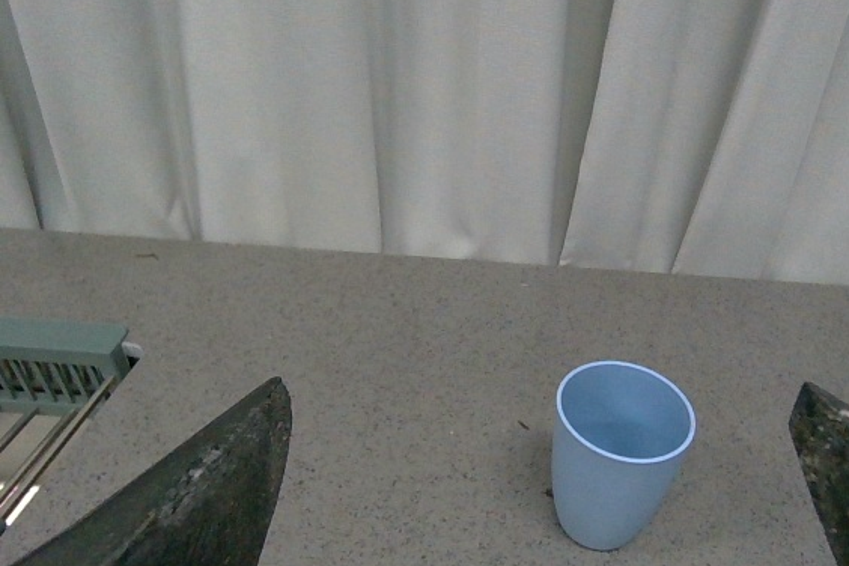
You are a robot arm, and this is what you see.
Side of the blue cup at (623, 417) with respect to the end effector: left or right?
right
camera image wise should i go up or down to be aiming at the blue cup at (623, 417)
down
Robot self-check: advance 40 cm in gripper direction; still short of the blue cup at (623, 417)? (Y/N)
N
